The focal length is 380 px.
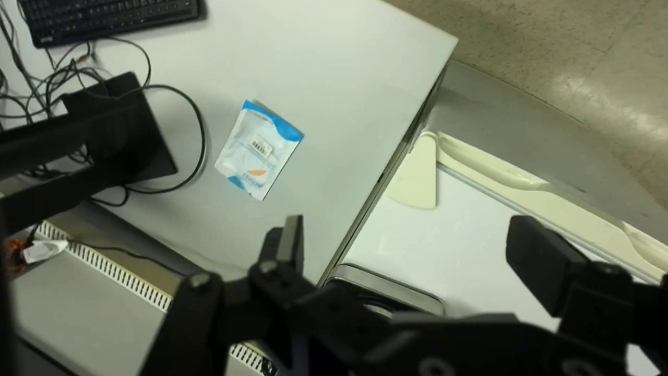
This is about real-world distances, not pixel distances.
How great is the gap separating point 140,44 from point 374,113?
1.731ft

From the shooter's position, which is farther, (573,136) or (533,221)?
(573,136)

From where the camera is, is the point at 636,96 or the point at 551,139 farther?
the point at 636,96

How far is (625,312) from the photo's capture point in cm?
9.1

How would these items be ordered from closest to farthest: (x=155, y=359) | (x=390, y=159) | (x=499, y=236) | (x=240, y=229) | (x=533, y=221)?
(x=155, y=359) < (x=533, y=221) < (x=499, y=236) < (x=390, y=159) < (x=240, y=229)

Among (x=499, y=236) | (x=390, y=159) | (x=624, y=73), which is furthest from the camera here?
(x=624, y=73)

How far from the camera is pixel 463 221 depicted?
0.560m

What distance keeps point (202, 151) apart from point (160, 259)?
13.52 inches

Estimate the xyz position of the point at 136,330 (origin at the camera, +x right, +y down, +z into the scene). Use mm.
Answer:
(-433, 308, 834)

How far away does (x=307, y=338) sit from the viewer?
9.4cm

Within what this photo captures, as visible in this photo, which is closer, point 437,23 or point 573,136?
point 573,136

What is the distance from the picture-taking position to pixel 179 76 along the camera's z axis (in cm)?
81.4

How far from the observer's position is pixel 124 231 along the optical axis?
3.449 feet

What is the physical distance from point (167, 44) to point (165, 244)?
521 mm

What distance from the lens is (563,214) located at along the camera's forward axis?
1.680ft

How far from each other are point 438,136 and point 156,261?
0.767 m

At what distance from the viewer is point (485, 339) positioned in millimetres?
91

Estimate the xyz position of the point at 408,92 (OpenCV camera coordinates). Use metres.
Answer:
(0.127, -0.168, 0.662)

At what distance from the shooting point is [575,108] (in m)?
1.198

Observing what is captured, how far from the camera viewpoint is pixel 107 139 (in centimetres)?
95.9

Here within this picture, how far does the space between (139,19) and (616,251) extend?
92.8cm

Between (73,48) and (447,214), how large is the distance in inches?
36.33

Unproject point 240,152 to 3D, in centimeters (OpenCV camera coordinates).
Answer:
(-20.7, -8.1, 83.3)
